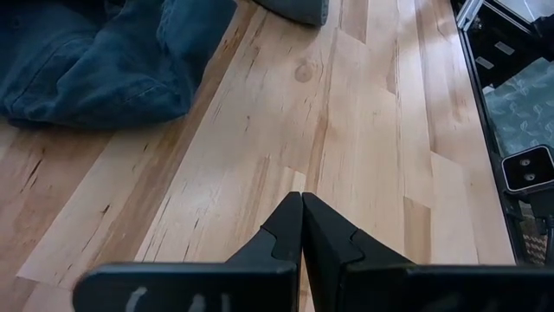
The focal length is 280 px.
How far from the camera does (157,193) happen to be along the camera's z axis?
0.172m

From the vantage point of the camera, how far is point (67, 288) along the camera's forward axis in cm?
13.5

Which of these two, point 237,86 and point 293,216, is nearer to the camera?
point 293,216

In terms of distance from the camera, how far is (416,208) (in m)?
0.253

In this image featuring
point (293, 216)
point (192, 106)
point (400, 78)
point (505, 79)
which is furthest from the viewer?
point (505, 79)

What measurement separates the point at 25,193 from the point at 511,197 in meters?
0.425

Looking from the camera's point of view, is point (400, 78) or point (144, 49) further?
point (400, 78)

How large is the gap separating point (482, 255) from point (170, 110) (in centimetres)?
29.5

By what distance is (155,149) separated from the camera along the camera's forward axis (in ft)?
0.604

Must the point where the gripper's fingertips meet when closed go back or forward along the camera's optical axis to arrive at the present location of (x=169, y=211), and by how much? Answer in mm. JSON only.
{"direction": "forward", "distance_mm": 60}

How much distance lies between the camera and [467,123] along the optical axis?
357 millimetres

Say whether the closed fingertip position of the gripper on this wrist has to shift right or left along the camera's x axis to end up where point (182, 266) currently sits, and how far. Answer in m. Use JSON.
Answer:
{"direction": "left", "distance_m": 0.022}

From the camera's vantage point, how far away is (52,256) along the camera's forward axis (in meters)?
0.138

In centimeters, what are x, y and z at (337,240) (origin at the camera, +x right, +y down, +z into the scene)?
(1.4, 2.0, 6.8)

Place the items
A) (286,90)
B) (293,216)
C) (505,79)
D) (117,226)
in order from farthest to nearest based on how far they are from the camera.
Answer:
(505,79) > (286,90) > (117,226) > (293,216)

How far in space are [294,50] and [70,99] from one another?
8.22 inches

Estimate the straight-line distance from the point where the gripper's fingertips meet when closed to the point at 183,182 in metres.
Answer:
0.102

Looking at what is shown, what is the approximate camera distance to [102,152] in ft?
0.557

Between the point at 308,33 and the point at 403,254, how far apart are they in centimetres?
24.5

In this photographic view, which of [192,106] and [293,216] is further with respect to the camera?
[192,106]

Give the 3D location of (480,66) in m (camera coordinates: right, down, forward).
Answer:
(0.481, -0.220, 0.659)

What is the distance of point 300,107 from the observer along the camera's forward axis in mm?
255

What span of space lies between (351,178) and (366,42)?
20.8 cm

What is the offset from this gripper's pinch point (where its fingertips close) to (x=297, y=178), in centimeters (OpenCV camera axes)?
(0.4, -0.4, 10.9)

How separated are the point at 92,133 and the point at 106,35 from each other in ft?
0.195

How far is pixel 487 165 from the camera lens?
331mm

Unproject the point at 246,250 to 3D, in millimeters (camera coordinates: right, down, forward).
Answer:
(-7, 21, 63)
